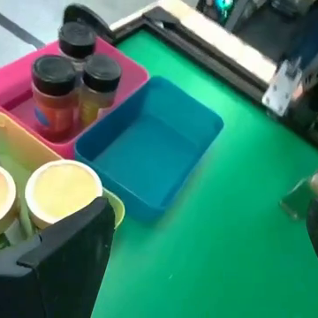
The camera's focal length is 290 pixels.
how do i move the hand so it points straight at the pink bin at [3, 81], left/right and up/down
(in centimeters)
22.5 centimeters left, 2.9 centimeters up.

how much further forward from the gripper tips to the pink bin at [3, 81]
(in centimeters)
25.1 centimeters.

